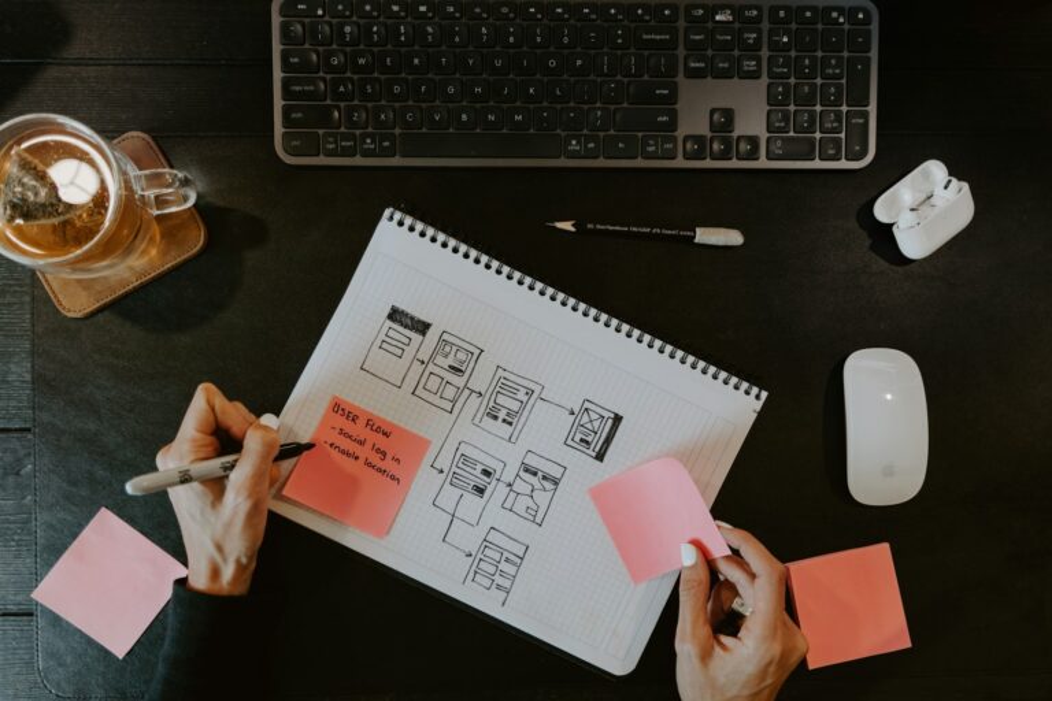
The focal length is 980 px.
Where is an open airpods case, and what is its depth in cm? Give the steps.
Location: (925, 208)
Endpoints: (895, 233), (966, 182)
Span in the image = √((966 − 895)² + (233 − 182)²) = 87 px
Physical span ≈ 6.1 cm
Depth = focal length × physical span ÷ span in the image = 980 × 6.1 ÷ 87 = 68.7 cm
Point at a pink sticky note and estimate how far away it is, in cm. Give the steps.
Location: (110, 582)
Endpoints: (55, 612), (165, 552)
Span in the image = √((165 − 55)² + (612 − 552)²) = 125 px
Physical span ≈ 8.7 cm
Depth = focal length × physical span ÷ span in the image = 980 × 8.7 ÷ 125 = 68.2 cm
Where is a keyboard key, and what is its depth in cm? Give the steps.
Location: (480, 145)
Endpoints: (399, 144), (562, 147)
Span in the image = √((562 − 399)² + (147 − 144)²) = 163 px
Physical span ≈ 11.4 cm
Depth = focal length × physical span ÷ span in the image = 980 × 11.4 ÷ 163 = 68.5 cm
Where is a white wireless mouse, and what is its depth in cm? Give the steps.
Location: (885, 426)
Endpoints: (881, 348), (888, 505)
Span in the image = √((888 − 881)² + (505 − 348)²) = 157 px
Physical span ≈ 11.1 cm
Depth = focal length × physical span ÷ span in the image = 980 × 11.1 ÷ 157 = 69.3 cm
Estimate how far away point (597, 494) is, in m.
0.70
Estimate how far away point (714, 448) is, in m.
0.70
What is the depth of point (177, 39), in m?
0.69
